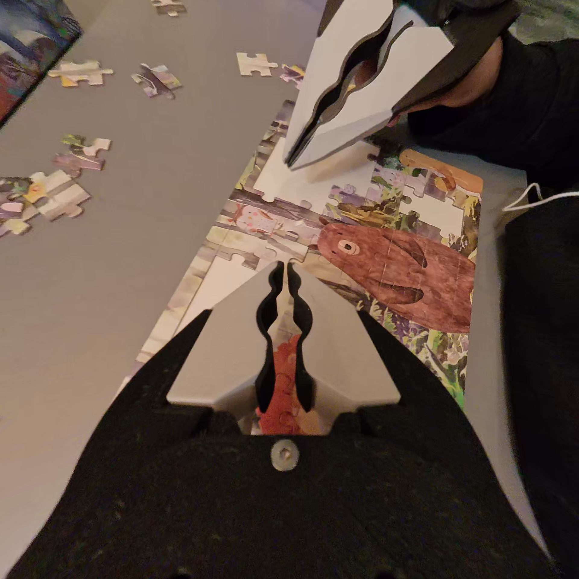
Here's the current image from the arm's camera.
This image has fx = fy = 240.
What's the distance to the surface at (x=50, y=455) from the camera position?
1. 271 mm
2. 64 mm
3. 131 mm
Answer: 3.
What's the distance to the surface at (x=376, y=357) from the camera position?
1. 157 mm
2. 18 mm
3. 38 mm
4. 77 mm
Answer: 4.
What's the distance to the surface at (x=178, y=508) from the camera position?
1. 109 mm
2. 173 mm
3. 43 mm
4. 68 mm
Answer: 3.
What's the distance to the surface at (x=177, y=257) from the camera position?
1. 279 mm
2. 177 mm
Answer: 2.
What's the distance to the surface at (x=17, y=156) from the camera position?
1. 98 mm
2. 184 mm
Answer: 2.
What's the distance to the surface at (x=194, y=311) from the camera position?
1. 81 mm
2. 167 mm
3. 342 mm
Answer: 2.
Camera-to-surface at (x=143, y=89) range?
1. 223 mm
2. 147 mm
Answer: 1.
